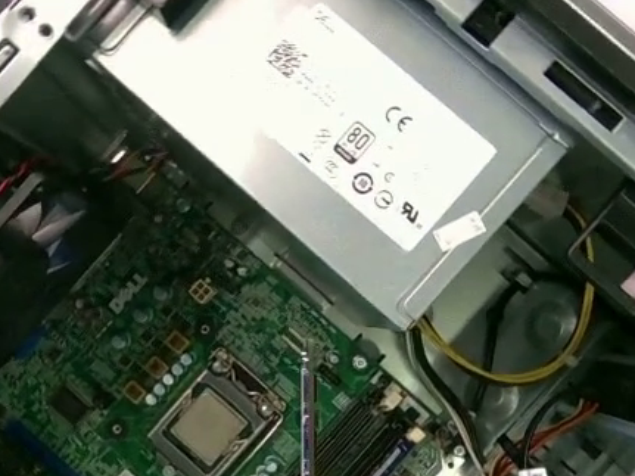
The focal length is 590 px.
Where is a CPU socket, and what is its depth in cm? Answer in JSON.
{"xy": [226, 414], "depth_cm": 31.9}
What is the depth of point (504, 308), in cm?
32.9
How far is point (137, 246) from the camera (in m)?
0.33
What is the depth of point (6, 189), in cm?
18.8
